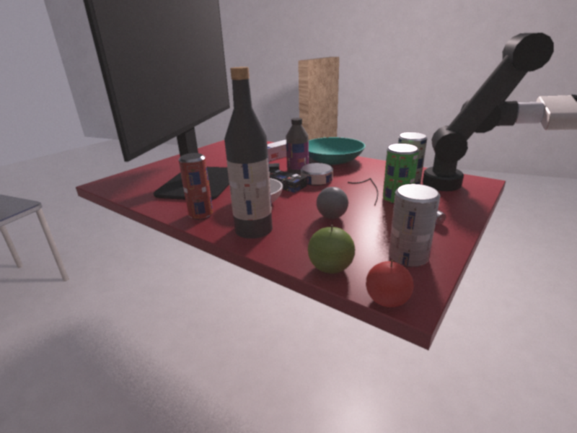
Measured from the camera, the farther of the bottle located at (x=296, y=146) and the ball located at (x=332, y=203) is the bottle.
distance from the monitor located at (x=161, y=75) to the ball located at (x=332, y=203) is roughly 441 millimetres
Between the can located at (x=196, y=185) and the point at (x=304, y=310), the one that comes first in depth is the can located at (x=196, y=185).
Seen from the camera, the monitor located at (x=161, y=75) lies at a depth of 728 millimetres.
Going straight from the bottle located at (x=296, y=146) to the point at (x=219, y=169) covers 237 millimetres.
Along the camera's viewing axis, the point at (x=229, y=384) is 1301 millimetres out.
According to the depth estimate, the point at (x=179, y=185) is 911 millimetres from the camera.
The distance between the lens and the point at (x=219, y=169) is 1008 millimetres.
